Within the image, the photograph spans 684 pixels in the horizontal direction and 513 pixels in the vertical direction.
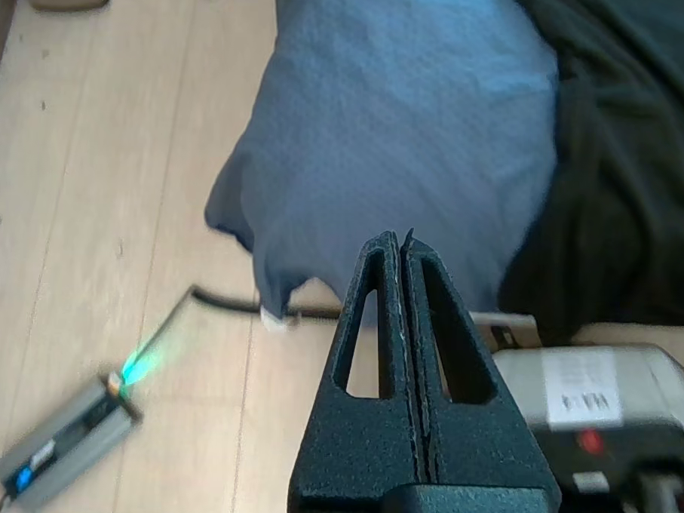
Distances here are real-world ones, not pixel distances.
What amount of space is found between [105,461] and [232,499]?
0.22 metres

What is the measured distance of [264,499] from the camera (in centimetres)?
78.3

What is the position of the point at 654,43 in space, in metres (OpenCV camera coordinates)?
(0.237, -0.161, 0.364)

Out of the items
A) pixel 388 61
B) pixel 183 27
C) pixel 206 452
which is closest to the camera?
pixel 388 61

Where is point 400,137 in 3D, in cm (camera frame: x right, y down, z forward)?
(4.5, -9.1, 37.7)

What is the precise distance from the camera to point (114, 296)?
35.34 inches

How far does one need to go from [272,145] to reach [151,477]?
65.8 cm

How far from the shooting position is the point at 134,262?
91.3 cm

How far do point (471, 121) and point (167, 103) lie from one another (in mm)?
787

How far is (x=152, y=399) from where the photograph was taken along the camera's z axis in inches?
33.20

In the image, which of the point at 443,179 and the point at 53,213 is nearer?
the point at 443,179

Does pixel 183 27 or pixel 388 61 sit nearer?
pixel 388 61

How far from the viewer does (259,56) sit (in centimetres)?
101.0

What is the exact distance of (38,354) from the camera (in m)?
0.88

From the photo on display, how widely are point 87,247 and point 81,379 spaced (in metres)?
0.24

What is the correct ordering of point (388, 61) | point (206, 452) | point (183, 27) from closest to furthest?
point (388, 61) < point (206, 452) < point (183, 27)

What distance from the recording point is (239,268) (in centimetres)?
91.1

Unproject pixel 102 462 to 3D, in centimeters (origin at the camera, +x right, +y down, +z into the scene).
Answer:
(-39.6, 34.3, 80.9)

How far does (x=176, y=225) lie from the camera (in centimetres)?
93.1

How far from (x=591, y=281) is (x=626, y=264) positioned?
31mm

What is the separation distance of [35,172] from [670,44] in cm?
103.1

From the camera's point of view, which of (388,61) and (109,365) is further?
(109,365)

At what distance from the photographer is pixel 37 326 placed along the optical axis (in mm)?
889
